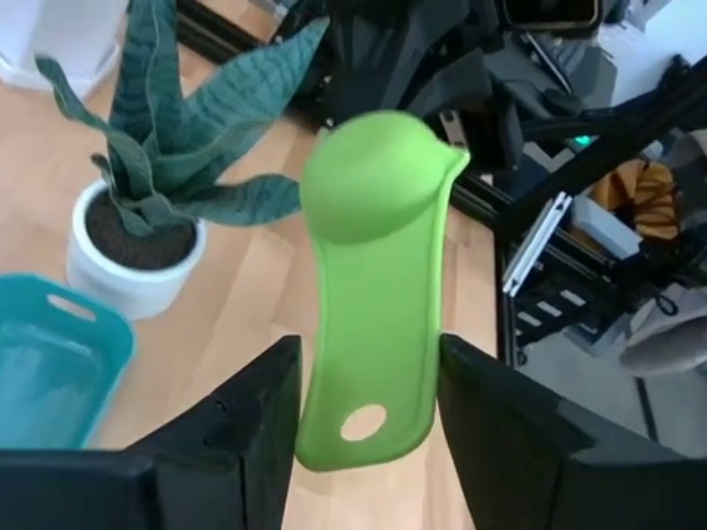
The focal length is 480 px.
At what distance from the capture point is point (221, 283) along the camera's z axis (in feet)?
1.470

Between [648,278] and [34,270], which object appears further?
[648,278]

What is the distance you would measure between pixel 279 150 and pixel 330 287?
500 millimetres

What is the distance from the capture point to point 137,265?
0.336 m

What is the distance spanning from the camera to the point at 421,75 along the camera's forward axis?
23.4 cm

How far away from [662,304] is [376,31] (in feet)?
2.614

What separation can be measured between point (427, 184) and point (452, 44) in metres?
0.166

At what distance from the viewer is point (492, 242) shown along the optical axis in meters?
0.738

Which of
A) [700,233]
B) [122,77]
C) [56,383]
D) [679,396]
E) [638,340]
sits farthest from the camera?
[679,396]

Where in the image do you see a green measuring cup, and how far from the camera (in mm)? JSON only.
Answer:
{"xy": [373, 280], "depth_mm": 111}

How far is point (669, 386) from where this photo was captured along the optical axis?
7.351 feet

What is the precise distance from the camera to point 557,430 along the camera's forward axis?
2.57 inches

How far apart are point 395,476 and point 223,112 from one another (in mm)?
351

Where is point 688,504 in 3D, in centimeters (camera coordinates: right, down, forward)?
(2.9, 2.1, 4.2)

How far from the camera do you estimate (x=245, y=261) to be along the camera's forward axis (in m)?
0.475

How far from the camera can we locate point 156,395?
36.5 centimetres

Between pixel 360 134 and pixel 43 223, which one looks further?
pixel 43 223

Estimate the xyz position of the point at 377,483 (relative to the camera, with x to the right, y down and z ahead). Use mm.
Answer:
(21, 199, 432)
